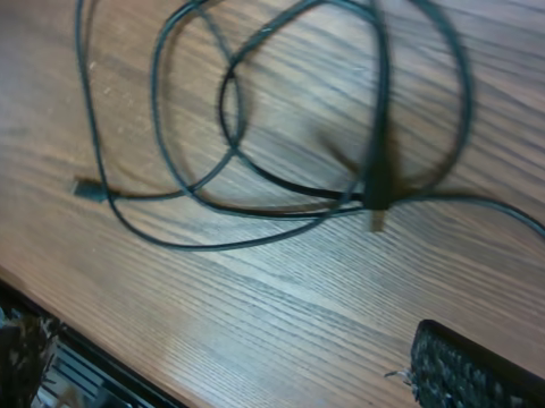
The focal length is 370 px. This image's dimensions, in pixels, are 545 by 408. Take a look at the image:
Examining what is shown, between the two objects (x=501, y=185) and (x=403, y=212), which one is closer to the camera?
(x=501, y=185)

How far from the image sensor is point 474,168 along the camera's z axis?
0.202 metres

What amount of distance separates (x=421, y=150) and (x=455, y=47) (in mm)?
52

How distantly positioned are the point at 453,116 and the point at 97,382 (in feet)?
1.337

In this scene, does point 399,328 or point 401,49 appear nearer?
point 401,49

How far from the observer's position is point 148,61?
235 mm

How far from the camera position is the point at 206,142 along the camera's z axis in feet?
0.801

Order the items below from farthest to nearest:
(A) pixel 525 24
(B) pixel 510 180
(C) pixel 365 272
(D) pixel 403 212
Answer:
(C) pixel 365 272 > (D) pixel 403 212 > (B) pixel 510 180 > (A) pixel 525 24

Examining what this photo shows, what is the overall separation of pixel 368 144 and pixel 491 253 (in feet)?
0.297

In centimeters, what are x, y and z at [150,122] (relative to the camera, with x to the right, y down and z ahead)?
(-8.6, -5.7, 25.2)

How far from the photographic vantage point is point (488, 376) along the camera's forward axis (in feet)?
0.235

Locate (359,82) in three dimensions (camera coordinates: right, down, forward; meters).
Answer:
(0.046, -0.065, 0.202)

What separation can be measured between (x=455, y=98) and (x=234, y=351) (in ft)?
0.814

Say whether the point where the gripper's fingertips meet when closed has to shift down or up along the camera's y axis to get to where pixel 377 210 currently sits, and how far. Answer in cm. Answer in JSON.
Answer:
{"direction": "up", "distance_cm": 3.1}

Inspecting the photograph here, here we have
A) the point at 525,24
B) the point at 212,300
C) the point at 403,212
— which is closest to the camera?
the point at 525,24

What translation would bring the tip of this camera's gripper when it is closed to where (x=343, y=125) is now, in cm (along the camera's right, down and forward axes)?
(4.9, -7.9, 11.9)

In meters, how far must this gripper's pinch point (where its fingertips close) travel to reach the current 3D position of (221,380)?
0.271

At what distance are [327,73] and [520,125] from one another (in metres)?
0.096

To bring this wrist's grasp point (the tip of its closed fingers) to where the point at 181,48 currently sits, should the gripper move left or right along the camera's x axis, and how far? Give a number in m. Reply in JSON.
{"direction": "left", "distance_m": 0.047}

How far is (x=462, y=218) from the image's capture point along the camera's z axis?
8.39 inches

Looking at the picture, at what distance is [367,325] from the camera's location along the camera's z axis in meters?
0.259

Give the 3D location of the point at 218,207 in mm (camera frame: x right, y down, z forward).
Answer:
(-39, 3, 260)

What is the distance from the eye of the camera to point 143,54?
234mm

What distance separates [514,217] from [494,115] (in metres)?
0.054

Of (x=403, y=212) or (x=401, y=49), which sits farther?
(x=403, y=212)

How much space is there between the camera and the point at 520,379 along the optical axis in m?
0.068

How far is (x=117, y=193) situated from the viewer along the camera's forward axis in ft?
0.941
